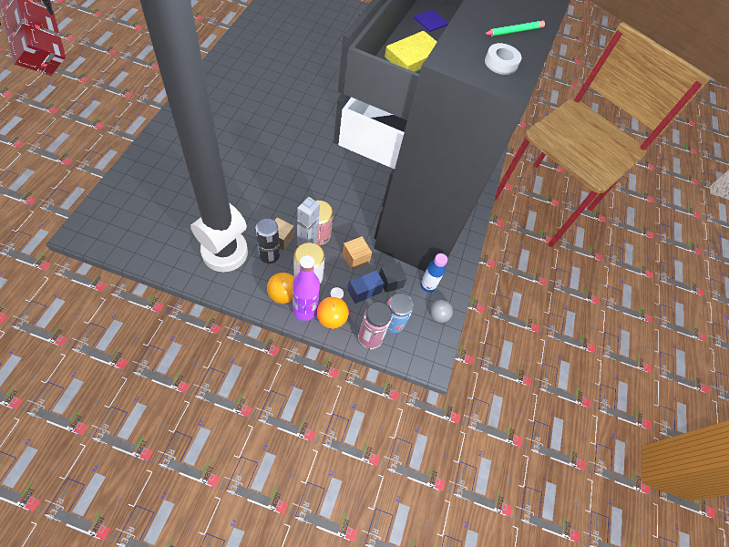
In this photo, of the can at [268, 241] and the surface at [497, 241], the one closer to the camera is the can at [268, 241].
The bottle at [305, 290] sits 105 cm from the camera.
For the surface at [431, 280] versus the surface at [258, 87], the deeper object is the surface at [258, 87].
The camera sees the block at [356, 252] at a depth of 123 cm.
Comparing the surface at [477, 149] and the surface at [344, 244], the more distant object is the surface at [344, 244].
